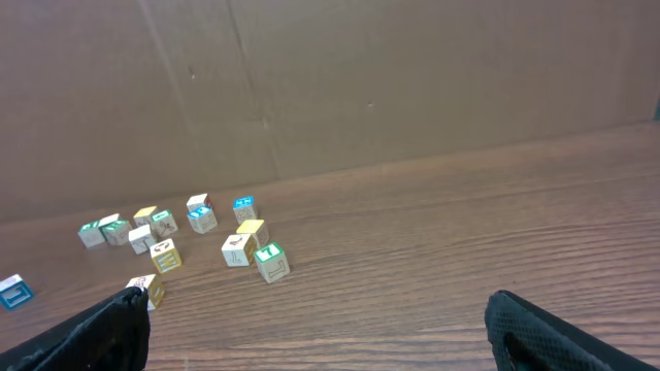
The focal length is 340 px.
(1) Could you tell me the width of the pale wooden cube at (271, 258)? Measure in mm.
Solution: 34 millimetres
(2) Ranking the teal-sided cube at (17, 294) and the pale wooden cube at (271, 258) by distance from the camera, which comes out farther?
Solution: The teal-sided cube
